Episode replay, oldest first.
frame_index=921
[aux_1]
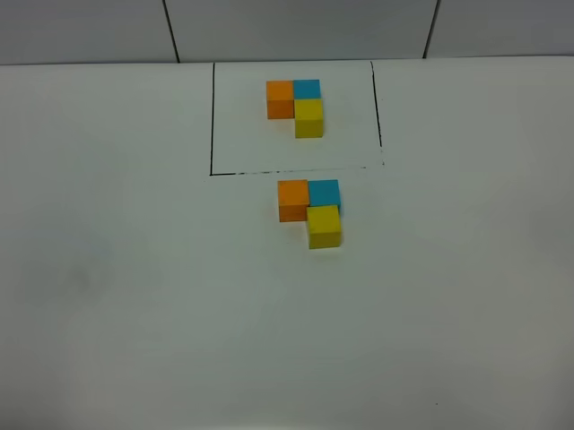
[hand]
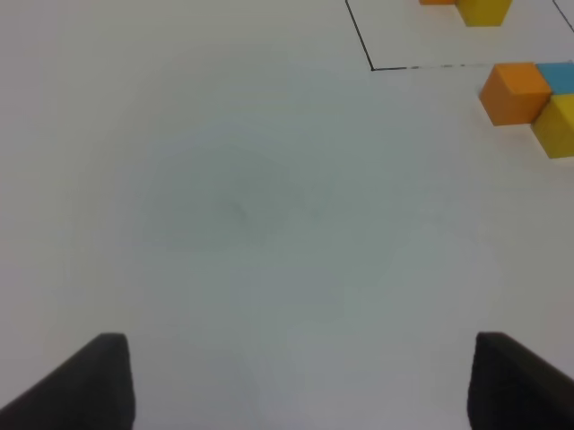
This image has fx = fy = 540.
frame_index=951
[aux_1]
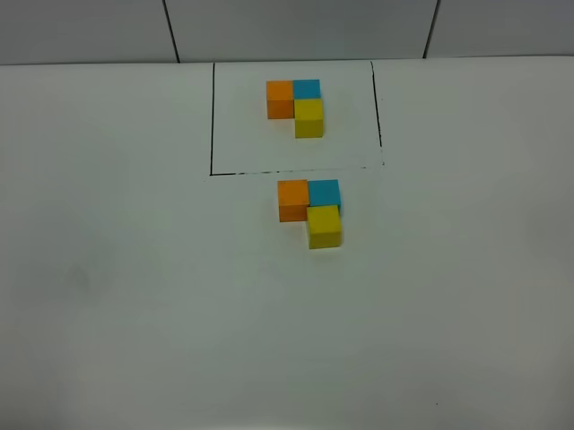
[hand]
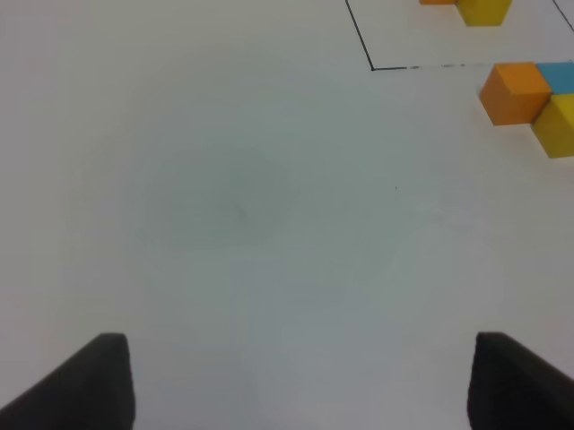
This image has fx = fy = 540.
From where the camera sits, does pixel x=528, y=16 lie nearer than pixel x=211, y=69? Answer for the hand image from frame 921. no
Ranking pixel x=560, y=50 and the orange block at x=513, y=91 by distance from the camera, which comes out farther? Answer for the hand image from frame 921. pixel x=560, y=50
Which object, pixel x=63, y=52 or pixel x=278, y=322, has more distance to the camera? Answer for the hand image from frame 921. pixel x=63, y=52
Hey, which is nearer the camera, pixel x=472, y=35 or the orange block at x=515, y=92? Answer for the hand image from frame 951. orange block at x=515, y=92
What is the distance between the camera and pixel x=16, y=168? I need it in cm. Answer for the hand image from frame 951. 42.1
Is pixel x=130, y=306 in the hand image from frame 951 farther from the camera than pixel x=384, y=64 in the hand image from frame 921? no
